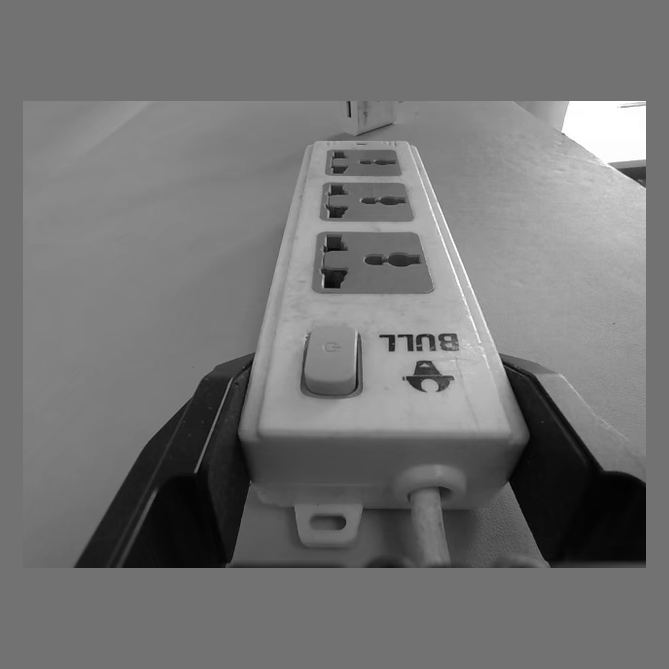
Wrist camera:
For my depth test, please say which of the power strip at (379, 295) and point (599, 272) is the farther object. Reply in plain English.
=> Probably point (599, 272).
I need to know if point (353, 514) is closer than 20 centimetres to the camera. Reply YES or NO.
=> YES
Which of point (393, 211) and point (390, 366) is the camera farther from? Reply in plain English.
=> Point (393, 211), I'd say.
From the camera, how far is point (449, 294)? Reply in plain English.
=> About 9.7 centimetres from the camera.
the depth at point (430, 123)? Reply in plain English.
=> 27.7 centimetres.
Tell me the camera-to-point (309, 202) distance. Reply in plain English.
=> That's 13.9 centimetres.
